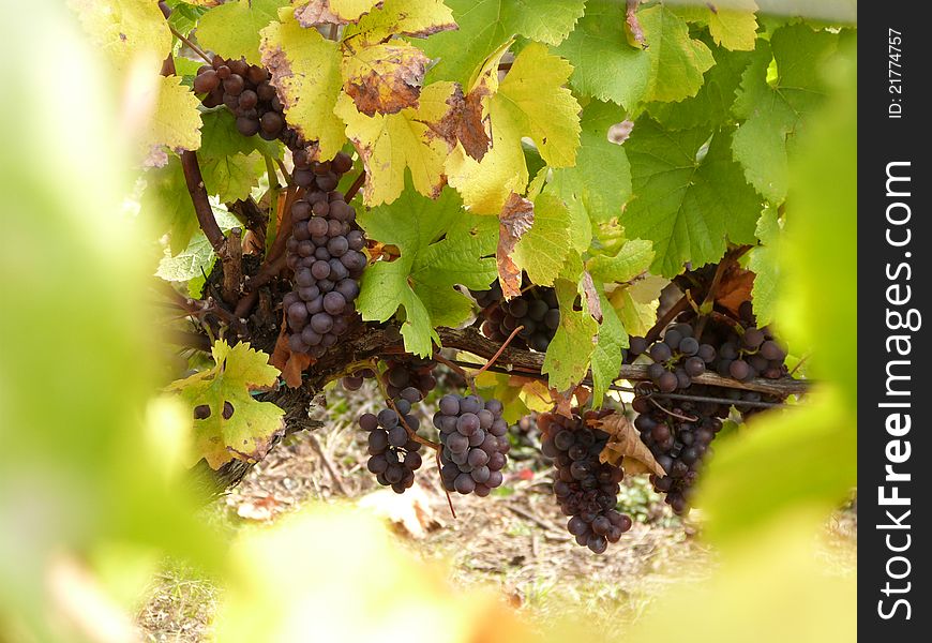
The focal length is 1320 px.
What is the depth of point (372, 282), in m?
0.963
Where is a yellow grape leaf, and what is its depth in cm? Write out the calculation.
Pixel: (517, 120)
Endpoints: (472, 210), (556, 56)
Span in the image = √((556 - 472)² + (210 - 56)²) = 175 px
Physical span ≈ 12.4 cm
Distance from the camera = focal length × physical span / span in the image = 1320 × 12.4 / 175 = 93.5 cm
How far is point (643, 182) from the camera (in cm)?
115.4
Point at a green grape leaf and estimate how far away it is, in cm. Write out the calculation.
Pixel: (779, 104)
Endpoints: (755, 188), (802, 25)
Span in the image = √((802 - 755)² + (188 - 25)²) = 170 px
Physical span ≈ 13.9 cm
Distance from the camera = focal length × physical span / span in the image = 1320 × 13.9 / 170 = 107.9 cm
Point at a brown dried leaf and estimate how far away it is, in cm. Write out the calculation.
Pixel: (510, 239)
Endpoints: (506, 298), (517, 194)
Span in the image = √((517 - 506)² + (298 - 194)²) = 105 px
Physical span ≈ 7.3 cm
Distance from the camera = focal length × physical span / span in the image = 1320 × 7.3 / 105 = 91.8 cm
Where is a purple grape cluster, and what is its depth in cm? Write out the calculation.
Pixel: (321, 259)
Endpoints: (317, 356), (336, 154)
Span in the image = √((336 - 317)² + (356 - 154)²) = 203 px
Physical span ≈ 14.6 cm
Distance from the camera = focal length × physical span / span in the image = 1320 × 14.6 / 203 = 94.9 cm
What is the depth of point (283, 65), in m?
0.887
